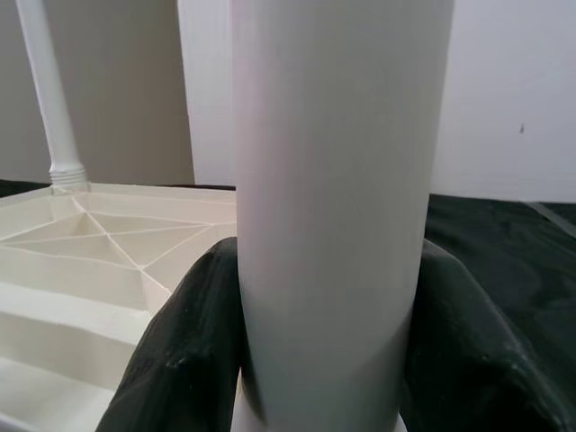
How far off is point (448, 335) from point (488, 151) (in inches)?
19.08

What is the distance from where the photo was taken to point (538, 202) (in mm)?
472

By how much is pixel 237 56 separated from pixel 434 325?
2.23 inches

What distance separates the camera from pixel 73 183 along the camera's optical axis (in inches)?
19.42

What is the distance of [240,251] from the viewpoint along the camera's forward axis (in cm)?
6.8

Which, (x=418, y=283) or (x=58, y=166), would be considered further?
(x=58, y=166)

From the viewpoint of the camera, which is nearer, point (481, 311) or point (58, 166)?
point (481, 311)

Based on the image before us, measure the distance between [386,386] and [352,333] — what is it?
16 mm

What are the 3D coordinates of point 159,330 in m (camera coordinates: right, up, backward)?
(-0.022, -0.020, -0.061)

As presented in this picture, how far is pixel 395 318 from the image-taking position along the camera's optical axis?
6.4 cm

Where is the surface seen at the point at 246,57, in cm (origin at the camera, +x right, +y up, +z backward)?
(-0.7, 2.6, -6.0)

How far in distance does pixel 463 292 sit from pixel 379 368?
0.067ft

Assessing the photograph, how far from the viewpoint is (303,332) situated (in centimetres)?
6.2

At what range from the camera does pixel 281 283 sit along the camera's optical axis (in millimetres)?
62

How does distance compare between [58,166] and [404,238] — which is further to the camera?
[58,166]

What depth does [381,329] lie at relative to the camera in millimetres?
63

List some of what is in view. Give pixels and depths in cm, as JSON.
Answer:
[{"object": "table leg", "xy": [337, 179], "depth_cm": 5.6}]

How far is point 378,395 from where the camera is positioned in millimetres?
68
